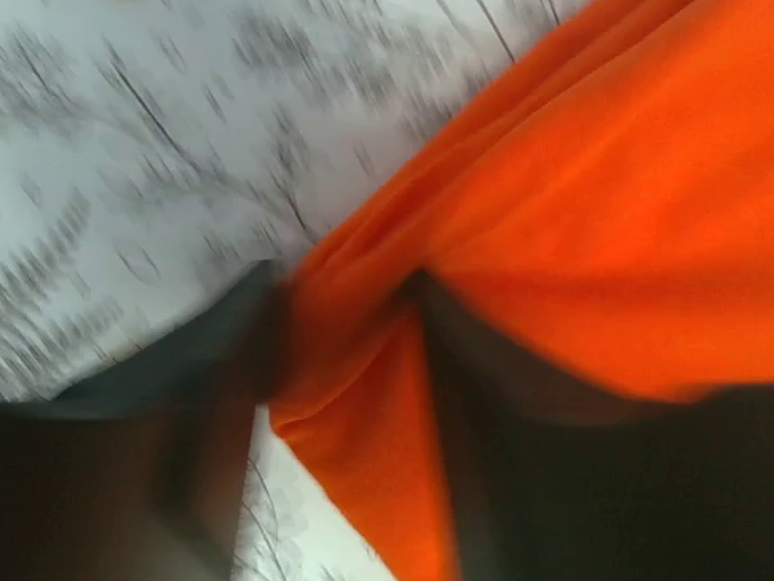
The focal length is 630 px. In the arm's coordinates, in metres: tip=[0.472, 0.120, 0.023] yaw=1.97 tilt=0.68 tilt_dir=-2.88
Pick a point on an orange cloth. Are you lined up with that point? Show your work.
Orange cloth: pixel (643, 205)
Going straight down, the gripper lands at: (340, 279)
Offset right in the image ≈ 0.072 m
Offset up in the image ≈ 0.017 m
Image right, in the arm's axes = (cos(yaw), sin(yaw)) = (cos(1.97), sin(1.97)) = (-0.389, 0.921)
Image up, in the arm's axes = (-sin(yaw), cos(yaw)) = (-0.921, -0.389)
Move = offset right × image right + offset up × image up = 0.072 × (-0.389, 0.921) + 0.017 × (-0.921, -0.389) = (-0.044, 0.060) m
Target = tip + move = (0.472, 0.120) + (-0.044, 0.060) = (0.428, 0.180) m
Distance to move = √((-0.044)² + 0.060²) = 0.074 m
Lined up (within 0.02 m)? 0.074 ≥ 0.02, so no
